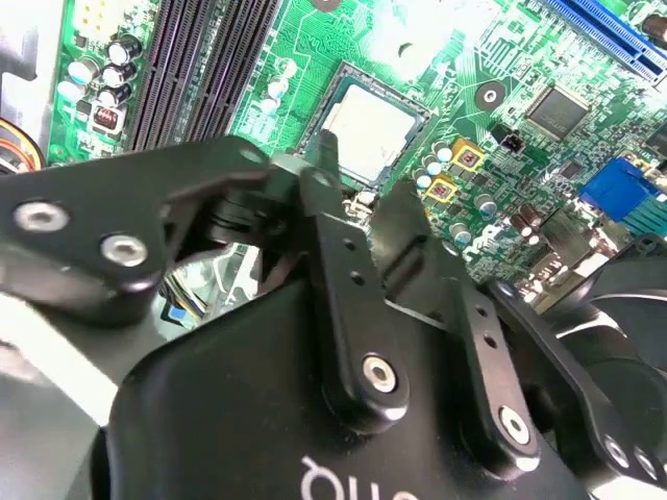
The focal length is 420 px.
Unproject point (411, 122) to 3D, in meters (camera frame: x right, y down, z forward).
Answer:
(0.032, -0.051, 0.167)

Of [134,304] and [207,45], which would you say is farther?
[207,45]

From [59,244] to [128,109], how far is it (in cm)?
12.8

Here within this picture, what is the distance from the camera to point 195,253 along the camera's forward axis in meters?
0.105

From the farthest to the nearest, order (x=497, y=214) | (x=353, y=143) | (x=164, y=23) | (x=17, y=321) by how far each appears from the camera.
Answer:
1. (x=497, y=214)
2. (x=353, y=143)
3. (x=164, y=23)
4. (x=17, y=321)

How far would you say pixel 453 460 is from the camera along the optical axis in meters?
0.068

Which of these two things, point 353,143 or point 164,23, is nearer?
point 164,23

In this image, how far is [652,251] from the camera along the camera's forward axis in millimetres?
141

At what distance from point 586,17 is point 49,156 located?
22.0cm

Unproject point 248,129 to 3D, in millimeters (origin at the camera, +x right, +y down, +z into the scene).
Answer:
(-35, -50, 175)

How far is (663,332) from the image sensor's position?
0.458 ft

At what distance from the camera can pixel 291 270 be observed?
0.100 m

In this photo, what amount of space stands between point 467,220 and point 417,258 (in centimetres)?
9.0

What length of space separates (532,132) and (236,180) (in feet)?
0.449

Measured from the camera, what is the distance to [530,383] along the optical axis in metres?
0.106

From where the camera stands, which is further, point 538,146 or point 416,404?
point 538,146

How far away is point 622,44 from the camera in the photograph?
0.144 meters

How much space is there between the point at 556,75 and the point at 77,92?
0.186 meters

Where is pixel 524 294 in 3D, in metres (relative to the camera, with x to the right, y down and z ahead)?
(0.106, 0.025, 0.225)

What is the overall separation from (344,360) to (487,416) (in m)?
0.027

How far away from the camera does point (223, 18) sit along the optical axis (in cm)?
14.4

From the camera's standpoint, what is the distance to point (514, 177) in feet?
0.621

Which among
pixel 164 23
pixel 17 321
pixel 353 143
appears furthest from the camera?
pixel 353 143
